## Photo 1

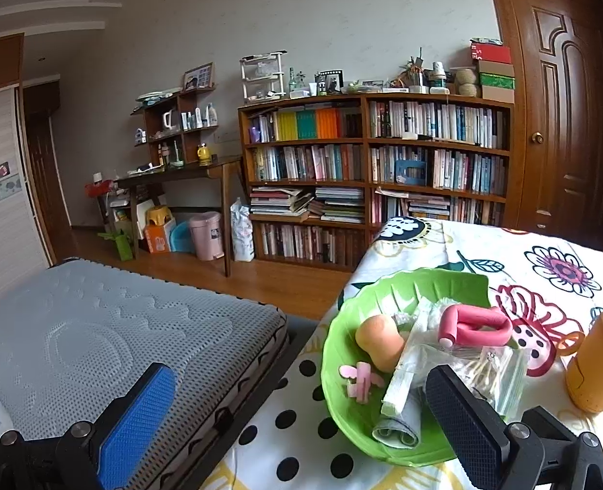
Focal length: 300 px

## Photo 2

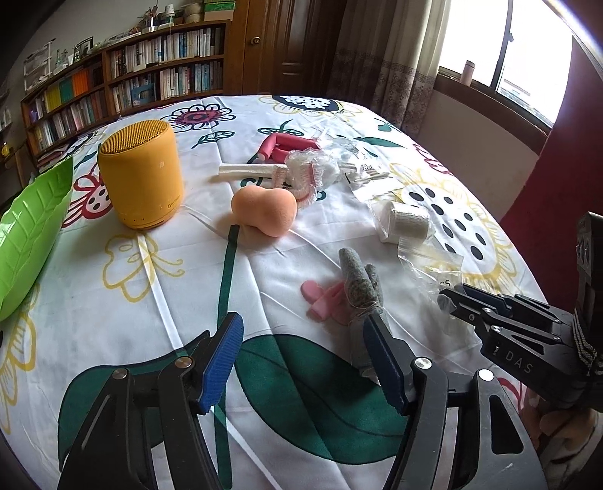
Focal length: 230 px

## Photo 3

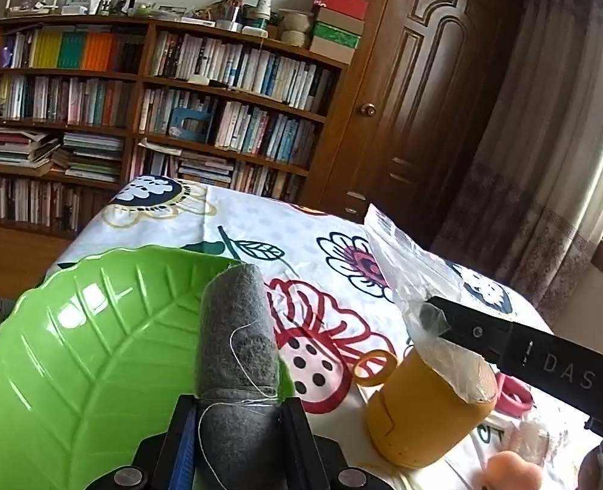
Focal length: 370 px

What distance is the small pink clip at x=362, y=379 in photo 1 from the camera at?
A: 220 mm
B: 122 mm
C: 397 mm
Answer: A
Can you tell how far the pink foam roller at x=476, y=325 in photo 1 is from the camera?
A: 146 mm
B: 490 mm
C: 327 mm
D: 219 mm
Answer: D
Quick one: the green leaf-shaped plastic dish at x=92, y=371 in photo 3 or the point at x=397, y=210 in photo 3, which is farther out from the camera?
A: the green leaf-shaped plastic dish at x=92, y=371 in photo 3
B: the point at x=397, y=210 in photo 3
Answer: B
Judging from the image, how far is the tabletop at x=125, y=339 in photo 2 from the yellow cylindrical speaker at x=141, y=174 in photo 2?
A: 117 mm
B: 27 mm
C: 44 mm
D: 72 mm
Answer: A
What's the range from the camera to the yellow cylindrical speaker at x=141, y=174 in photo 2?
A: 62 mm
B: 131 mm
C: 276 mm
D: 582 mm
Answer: B
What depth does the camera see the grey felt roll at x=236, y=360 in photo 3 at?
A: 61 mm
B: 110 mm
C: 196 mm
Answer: B
